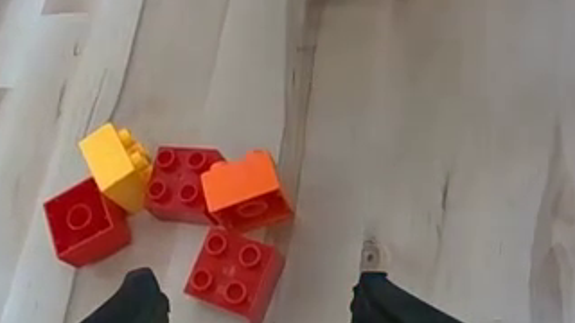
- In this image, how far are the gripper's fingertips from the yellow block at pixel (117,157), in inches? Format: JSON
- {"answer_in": 6.9}
